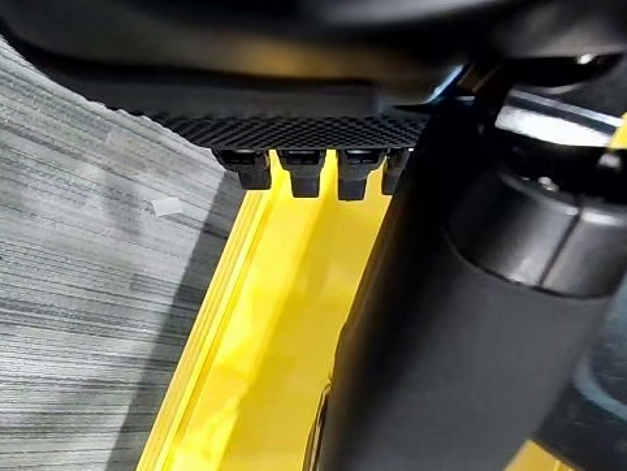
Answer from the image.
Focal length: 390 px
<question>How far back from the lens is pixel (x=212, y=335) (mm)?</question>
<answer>498mm</answer>
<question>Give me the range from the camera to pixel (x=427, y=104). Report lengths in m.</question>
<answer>0.070m</answer>
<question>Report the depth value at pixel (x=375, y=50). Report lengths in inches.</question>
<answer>2.0in</answer>
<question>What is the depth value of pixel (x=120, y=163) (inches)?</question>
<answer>22.7in</answer>
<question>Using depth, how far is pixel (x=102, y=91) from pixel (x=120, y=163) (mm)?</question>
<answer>574mm</answer>
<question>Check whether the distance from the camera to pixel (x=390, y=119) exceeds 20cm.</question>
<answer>no</answer>
